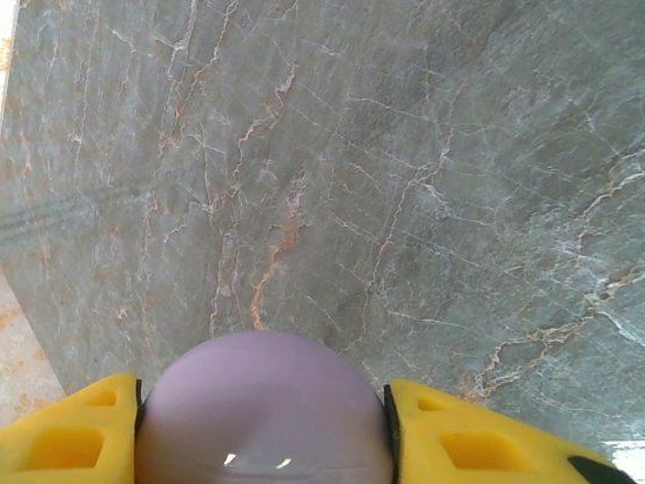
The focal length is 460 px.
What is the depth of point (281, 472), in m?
0.074
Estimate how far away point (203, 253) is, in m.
0.260
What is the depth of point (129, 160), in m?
0.285
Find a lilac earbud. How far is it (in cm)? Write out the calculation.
Position in the image: (262, 419)
Opposite edges: (142, 424), (385, 424)
Size in pixels = 385 − 142 = 243 px
Real size ≈ 4.2 cm
Distance = focal length × real size / size in pixels = 460 × 4.2 / 243 = 8.0 cm
